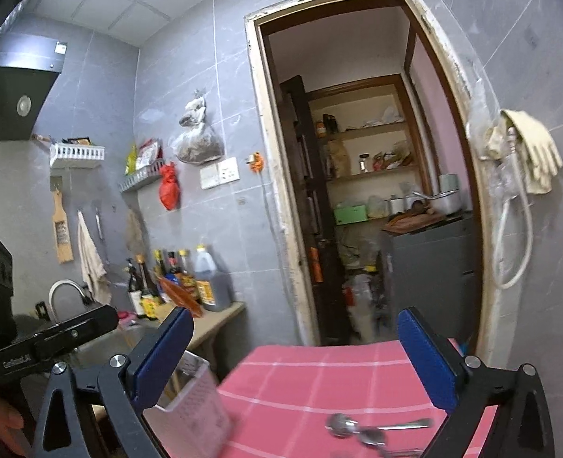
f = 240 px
The spot at (380, 43) vs the spot at (376, 416): how much deeper into the scene is the first in m?
approximately 1.206 metres
The spot at (366, 214) vs the spot at (189, 284): how much deeper into the scene is the first in m?
approximately 0.894 metres
The spot at (415, 119) vs the spot at (226, 145): how much deeper into the scene is the first in m?
approximately 0.747 metres
how about the spot at (301, 244), is it farther than 0.35 metres from the camera
yes
how far is it the spot at (189, 284) to the spot at (226, 145)
I need it in m.
approximately 0.573 metres
